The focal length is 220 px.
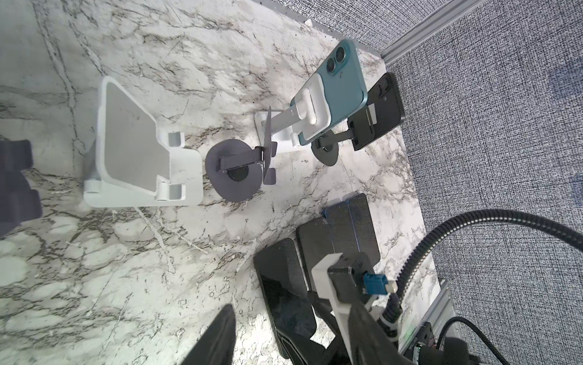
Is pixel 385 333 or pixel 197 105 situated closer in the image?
pixel 385 333

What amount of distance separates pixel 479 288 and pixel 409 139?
0.47 m

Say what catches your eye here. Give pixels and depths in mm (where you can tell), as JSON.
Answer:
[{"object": "black phone", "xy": [383, 107], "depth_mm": 337}, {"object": "teal phone", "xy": [339, 86], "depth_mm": 260}, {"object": "white phone stand", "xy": [284, 124], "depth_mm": 320}, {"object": "empty dark round-based stand", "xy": [235, 169]}, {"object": "empty white stand", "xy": [135, 148], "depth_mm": 166}]

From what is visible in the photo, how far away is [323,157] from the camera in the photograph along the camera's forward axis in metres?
0.45

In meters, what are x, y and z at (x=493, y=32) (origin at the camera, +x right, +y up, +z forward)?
(0.521, 0.362, 0.587)

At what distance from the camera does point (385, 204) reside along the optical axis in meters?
0.57

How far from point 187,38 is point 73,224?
253mm

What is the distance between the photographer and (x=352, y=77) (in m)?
0.24

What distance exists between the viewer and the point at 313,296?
11.64 inches

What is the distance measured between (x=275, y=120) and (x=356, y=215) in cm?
25.6

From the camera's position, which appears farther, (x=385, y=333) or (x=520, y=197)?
(x=520, y=197)

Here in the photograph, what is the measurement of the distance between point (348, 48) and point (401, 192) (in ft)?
1.61

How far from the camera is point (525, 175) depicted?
57.2 cm

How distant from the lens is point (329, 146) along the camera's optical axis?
0.46 meters

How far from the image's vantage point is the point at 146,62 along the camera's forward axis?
273 mm

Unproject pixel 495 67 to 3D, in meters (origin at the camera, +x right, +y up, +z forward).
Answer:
(0.532, 0.280, 0.591)

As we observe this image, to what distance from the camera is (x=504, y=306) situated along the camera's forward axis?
0.63 m

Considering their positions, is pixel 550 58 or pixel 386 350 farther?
pixel 550 58
